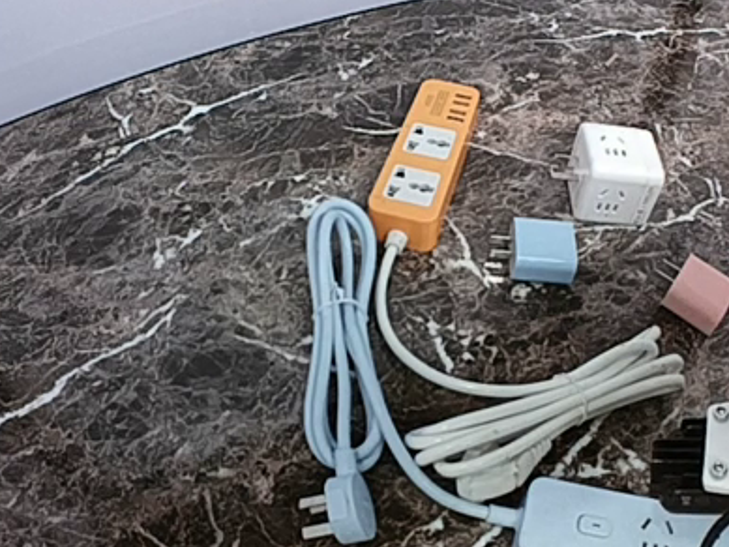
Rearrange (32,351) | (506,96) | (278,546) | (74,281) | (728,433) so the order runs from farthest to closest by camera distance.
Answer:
1. (506,96)
2. (74,281)
3. (32,351)
4. (278,546)
5. (728,433)

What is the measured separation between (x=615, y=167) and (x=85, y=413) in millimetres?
385

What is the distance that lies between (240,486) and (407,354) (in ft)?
0.408

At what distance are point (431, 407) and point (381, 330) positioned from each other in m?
0.061

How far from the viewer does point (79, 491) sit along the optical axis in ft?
1.099

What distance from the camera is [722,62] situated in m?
0.612

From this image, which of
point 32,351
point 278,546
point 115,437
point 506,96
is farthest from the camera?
point 506,96

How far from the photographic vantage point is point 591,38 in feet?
2.050

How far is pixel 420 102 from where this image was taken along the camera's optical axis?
1.630 feet

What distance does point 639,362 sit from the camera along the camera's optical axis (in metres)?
0.353

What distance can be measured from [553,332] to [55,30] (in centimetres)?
50.8

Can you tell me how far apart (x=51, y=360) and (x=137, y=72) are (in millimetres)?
341

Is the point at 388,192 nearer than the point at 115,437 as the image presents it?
No

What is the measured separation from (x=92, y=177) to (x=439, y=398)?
0.330 metres

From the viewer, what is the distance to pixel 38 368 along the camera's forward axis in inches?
15.15

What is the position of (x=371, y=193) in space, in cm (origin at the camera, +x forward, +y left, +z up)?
(43.5, -0.5, 5.4)

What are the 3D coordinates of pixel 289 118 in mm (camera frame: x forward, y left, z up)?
(535, 63, 131)

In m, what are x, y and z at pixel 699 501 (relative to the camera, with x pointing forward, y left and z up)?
(0.216, -0.131, -0.088)

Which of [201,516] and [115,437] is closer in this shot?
[201,516]

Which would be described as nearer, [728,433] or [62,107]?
[728,433]

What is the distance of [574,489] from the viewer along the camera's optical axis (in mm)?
311

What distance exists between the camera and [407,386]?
0.380 metres

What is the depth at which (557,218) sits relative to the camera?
1.526 ft
